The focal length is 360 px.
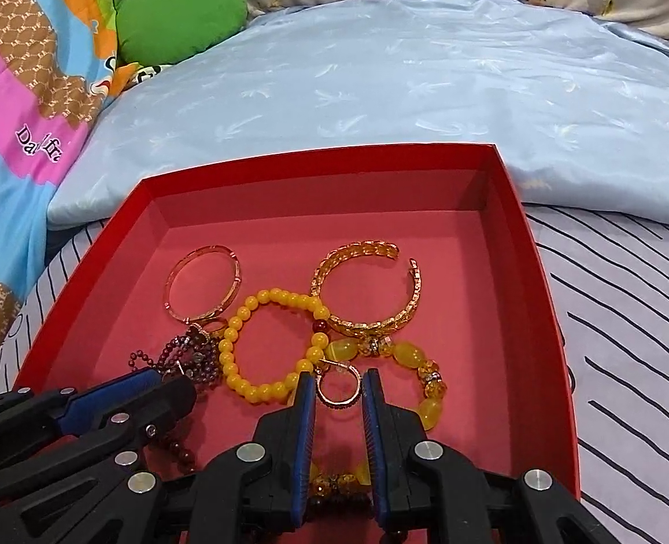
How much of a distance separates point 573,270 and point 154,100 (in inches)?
21.57

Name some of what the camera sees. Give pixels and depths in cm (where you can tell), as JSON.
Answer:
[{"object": "yellow bead bracelet", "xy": [257, 352]}, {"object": "green cushion", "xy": [182, 14], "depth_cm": 62.6}, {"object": "red tray", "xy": [540, 277], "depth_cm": 11.3}]

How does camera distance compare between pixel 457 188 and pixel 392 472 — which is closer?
pixel 392 472

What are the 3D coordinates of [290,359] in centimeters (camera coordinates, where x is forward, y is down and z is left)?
(16.7, 4.1, 2.1)

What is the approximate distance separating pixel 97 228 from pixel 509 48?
537 millimetres

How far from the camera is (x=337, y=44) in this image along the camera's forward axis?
0.440 meters

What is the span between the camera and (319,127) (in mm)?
258

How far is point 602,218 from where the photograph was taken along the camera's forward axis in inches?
7.40

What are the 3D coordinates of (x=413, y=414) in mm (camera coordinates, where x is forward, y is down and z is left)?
(93, 40, -22)

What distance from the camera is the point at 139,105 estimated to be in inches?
17.75

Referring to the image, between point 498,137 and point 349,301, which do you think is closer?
point 349,301

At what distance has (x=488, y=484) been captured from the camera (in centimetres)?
6.7

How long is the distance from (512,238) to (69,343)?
9.61 inches

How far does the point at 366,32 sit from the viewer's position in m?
0.489

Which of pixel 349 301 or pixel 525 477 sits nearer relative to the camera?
pixel 525 477

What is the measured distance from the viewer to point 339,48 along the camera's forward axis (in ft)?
1.387

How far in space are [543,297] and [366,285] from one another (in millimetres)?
96

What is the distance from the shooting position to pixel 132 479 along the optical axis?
6.1cm
